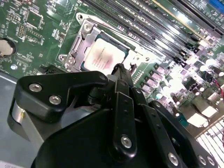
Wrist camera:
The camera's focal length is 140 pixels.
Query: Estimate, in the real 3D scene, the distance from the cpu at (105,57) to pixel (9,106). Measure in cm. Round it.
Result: roughly 13 centimeters
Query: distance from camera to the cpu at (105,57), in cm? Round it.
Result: It's 17 centimeters away.
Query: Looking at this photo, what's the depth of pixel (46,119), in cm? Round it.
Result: 7 centimeters or so.
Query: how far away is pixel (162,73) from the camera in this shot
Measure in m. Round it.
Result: 0.18 meters from the camera.
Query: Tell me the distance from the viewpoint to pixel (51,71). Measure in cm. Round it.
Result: Roughly 18 centimeters.
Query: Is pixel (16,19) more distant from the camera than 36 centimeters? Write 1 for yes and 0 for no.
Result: 0
